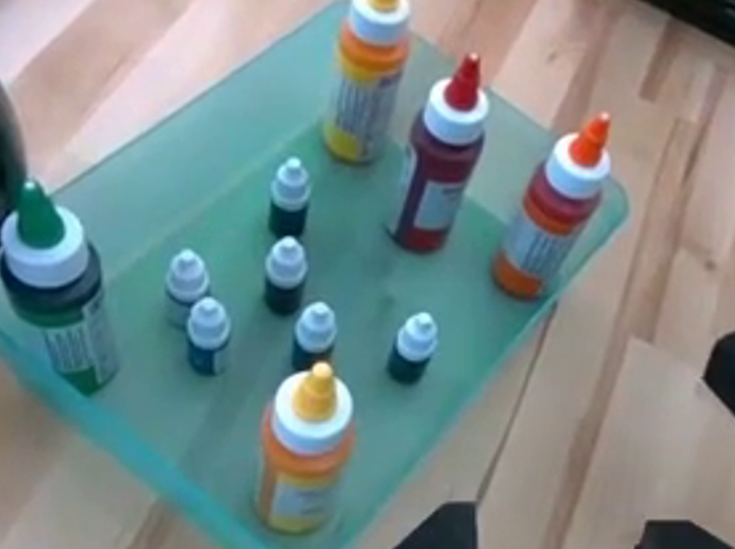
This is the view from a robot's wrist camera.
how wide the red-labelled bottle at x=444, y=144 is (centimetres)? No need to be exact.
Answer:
~3 cm
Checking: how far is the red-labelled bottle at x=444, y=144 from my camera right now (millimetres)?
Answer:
~394 mm
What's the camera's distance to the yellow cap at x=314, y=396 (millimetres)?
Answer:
~292 mm
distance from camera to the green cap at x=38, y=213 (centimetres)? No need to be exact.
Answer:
~29 cm
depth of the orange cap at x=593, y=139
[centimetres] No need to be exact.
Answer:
~38 cm
